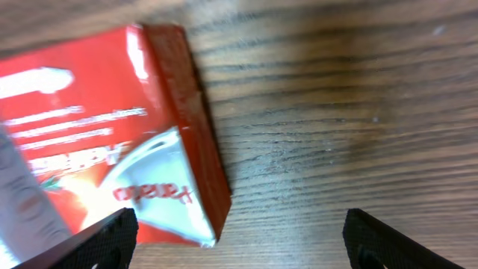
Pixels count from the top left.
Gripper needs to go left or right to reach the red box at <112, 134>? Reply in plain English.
Left, that's it.
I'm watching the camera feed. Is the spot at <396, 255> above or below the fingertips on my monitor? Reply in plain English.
In the shot, the spot at <396, 255> is below the fingertips.
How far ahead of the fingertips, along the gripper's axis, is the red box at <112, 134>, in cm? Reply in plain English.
0.9 cm ahead.
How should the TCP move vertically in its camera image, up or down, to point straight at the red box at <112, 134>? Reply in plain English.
I'd say up.
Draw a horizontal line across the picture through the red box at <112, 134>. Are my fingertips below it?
Yes.
